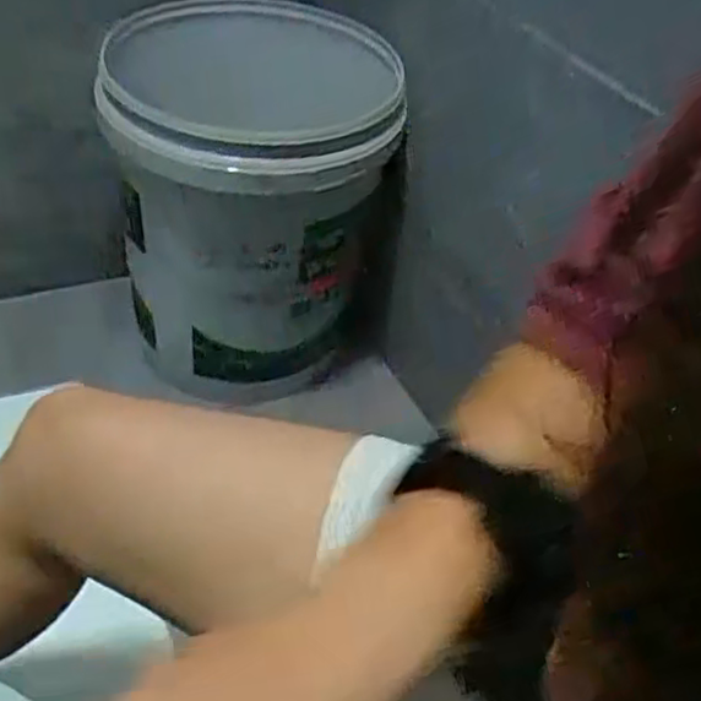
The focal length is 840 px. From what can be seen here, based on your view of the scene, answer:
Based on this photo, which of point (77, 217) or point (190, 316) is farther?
point (77, 217)

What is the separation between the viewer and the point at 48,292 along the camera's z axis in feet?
3.856

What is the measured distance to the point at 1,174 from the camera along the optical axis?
1.000 m

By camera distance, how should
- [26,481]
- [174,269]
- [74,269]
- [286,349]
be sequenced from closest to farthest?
[26,481] → [174,269] → [286,349] → [74,269]

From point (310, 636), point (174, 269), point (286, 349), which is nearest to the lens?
point (310, 636)

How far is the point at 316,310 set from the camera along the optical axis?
1041mm

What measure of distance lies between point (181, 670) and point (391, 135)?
27.95 inches

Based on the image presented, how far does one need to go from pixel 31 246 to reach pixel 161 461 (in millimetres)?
702

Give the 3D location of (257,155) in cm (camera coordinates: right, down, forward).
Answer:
(-9.3, -18.9, 82.6)

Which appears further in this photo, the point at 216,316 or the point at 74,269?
the point at 74,269

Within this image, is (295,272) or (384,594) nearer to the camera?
(384,594)

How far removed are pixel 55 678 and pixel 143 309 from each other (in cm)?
43.6

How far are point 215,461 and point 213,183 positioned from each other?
0.381m

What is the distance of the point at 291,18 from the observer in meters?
1.061

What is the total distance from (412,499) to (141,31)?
82.3 centimetres

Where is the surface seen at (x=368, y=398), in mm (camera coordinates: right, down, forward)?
(20, 69, 1165)

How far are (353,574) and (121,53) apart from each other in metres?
0.829

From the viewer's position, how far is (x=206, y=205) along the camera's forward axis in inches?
33.82

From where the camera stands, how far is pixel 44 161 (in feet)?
3.300

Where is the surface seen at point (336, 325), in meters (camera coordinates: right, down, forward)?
(-0.022, -0.030, 1.073)

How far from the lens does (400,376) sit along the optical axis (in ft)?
3.812

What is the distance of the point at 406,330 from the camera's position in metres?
1.120

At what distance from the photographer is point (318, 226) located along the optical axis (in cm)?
93.6
